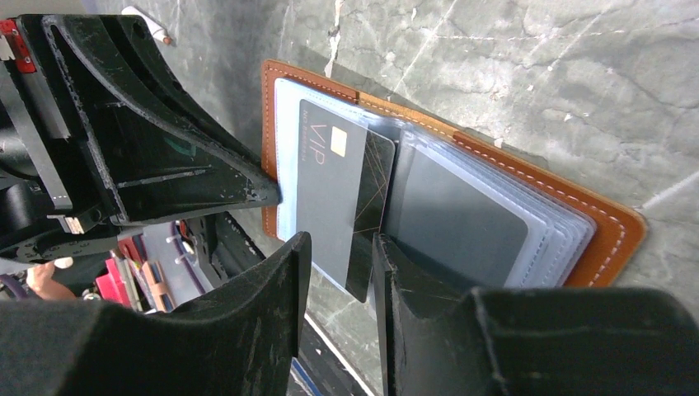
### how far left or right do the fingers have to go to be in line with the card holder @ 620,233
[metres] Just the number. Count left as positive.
-0.073

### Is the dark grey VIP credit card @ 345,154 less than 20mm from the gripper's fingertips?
no

